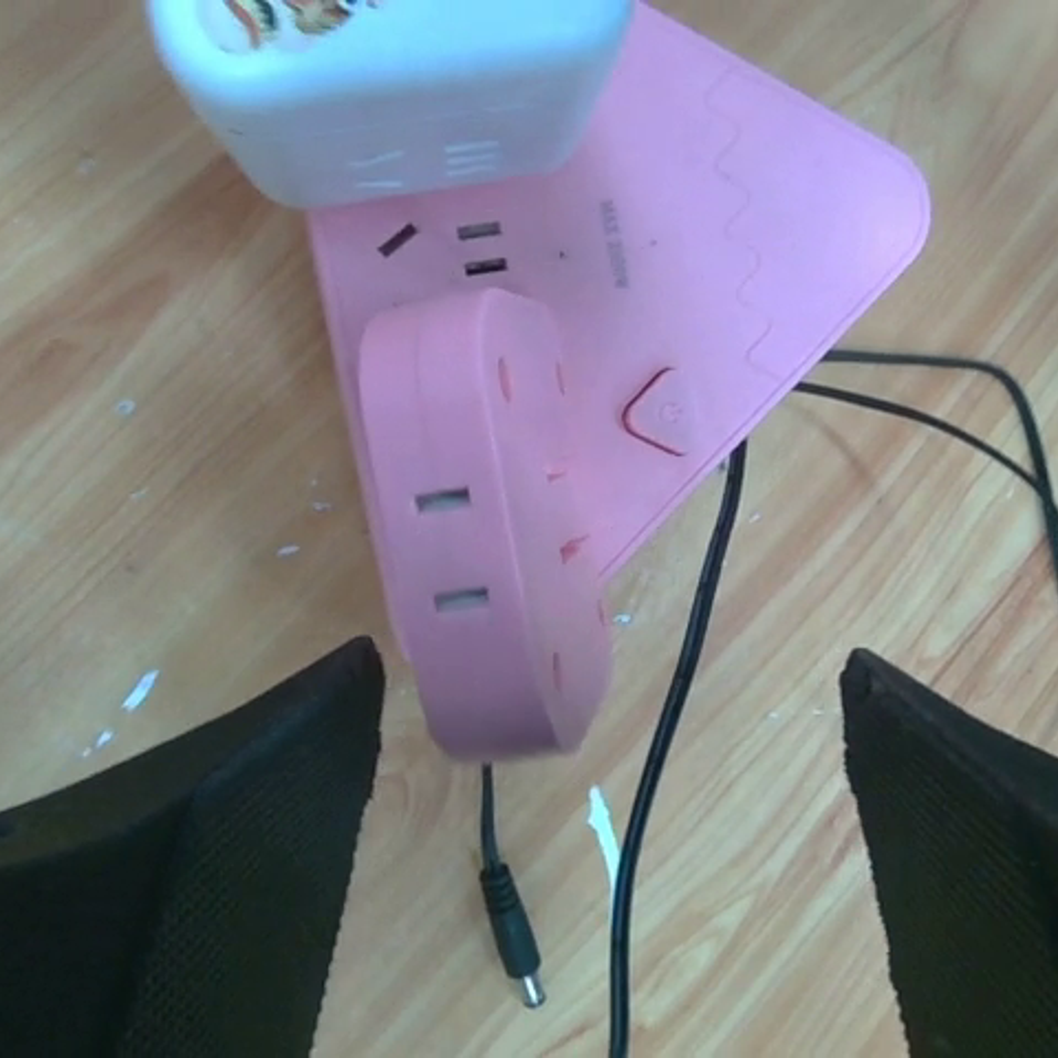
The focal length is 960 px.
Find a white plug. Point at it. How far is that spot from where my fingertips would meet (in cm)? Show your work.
Where the fingertips would meet: pixel (607, 657), depth ≈ 14.9 cm
White plug: pixel (364, 98), depth ≈ 11.2 cm
Forward = object depth - fingertip depth = 11.2 - 14.9 = -3.7 cm
Right of the fingertips ≈ -2.9 cm
Down from the fingertips ≈ -7.1 cm
Total distance = sqrt(forward^2 + right^2 + down^2) = sqrt((-3.7)^2 + (-2.9)^2 + (-7.1)^2) = 8.5 cm
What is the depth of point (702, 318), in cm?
17.5
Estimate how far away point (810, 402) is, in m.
0.234
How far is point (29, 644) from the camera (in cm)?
17.5
